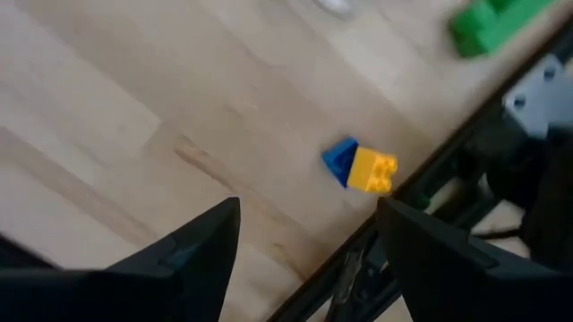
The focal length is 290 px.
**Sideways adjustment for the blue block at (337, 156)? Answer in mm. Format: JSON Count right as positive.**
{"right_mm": 31}

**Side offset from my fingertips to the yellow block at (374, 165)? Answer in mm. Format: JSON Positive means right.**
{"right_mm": 57}

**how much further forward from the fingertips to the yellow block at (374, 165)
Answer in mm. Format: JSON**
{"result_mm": 114}

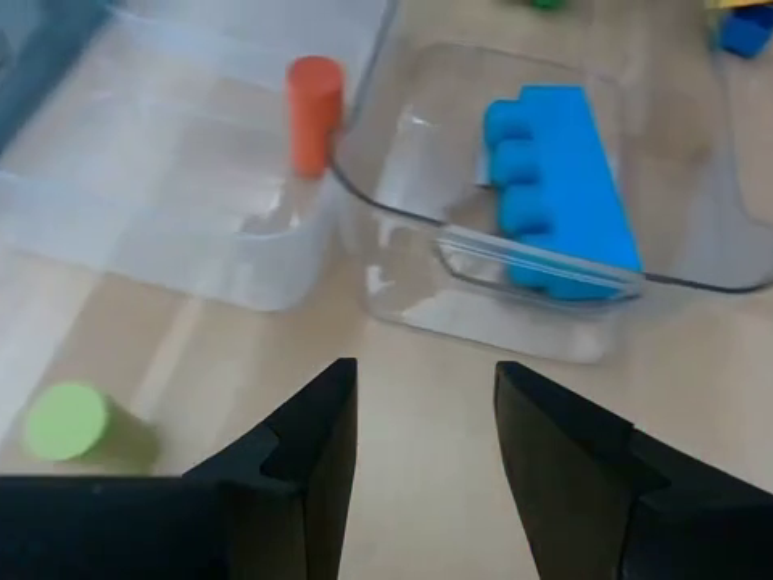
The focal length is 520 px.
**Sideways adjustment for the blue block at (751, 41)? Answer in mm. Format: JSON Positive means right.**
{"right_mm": 271}

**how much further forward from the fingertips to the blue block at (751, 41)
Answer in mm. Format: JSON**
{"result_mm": 326}

